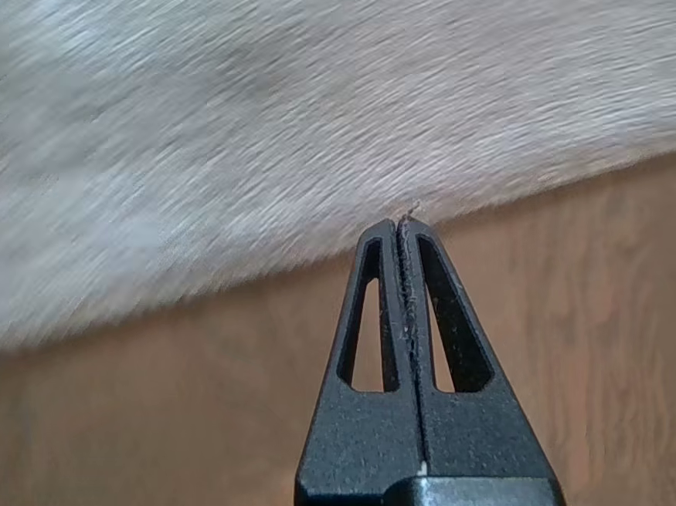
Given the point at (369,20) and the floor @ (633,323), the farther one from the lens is the floor @ (633,323).
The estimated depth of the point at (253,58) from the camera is 34.7 centimeters.
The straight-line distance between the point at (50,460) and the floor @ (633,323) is 47.8 centimeters.
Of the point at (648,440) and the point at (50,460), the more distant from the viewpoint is the point at (648,440).
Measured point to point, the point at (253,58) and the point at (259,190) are 9.1 centimeters apart.
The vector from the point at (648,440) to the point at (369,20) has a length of 43.4 centimeters.
